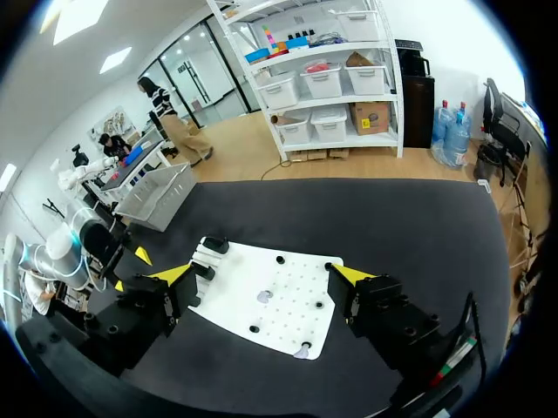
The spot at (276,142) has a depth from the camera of 1.71 metres.
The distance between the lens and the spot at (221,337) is 0.23 metres.
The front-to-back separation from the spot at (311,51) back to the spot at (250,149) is 1.40 metres.
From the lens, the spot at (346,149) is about 1.55 metres away.
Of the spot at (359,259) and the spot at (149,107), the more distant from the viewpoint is the spot at (149,107).
